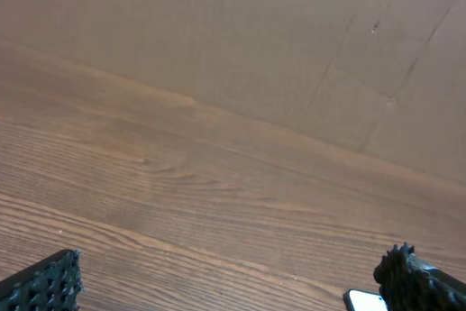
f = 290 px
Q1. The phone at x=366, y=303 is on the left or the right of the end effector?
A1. Right

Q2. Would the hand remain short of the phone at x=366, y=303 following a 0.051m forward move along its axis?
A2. Yes

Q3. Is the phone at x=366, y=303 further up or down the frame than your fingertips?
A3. Down

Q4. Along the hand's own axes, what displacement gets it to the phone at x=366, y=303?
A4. Right: 0.145m / down: 0.181m / forward: 0.128m

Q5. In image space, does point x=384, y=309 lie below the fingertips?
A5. Yes

